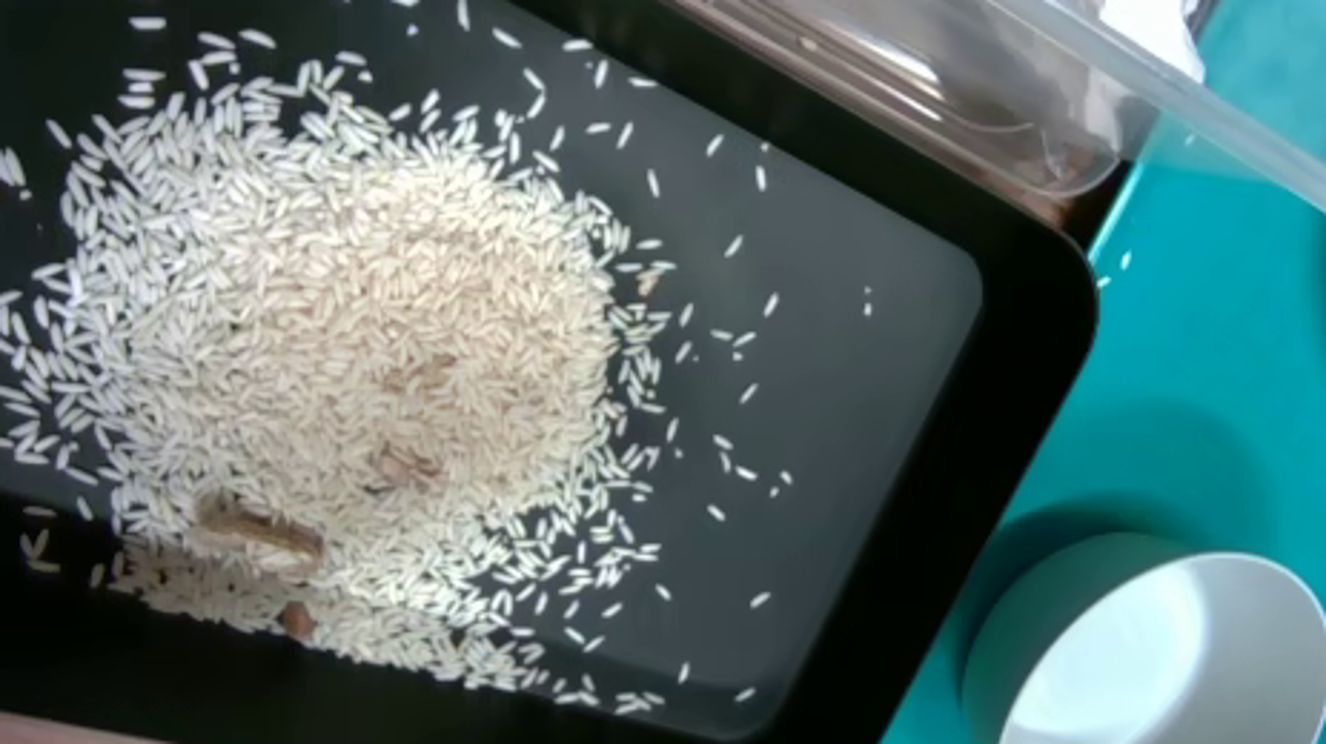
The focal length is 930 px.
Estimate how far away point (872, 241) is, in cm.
25.4
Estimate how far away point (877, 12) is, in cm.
23.2
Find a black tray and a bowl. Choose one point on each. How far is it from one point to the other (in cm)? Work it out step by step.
Black tray: at (909, 396), depth: about 27.3 cm
Bowl: at (1149, 653), depth: about 32.8 cm
Gap across the image: about 12.6 cm
Depth gap = 32.8 - 27.3 = 5.5 cm
Straight-line distance = sqrt(gap across the image^2 + depth gap^2) = sqrt(12.6^2 + 5.5^2) = 13.7 cm
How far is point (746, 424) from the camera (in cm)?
26.1
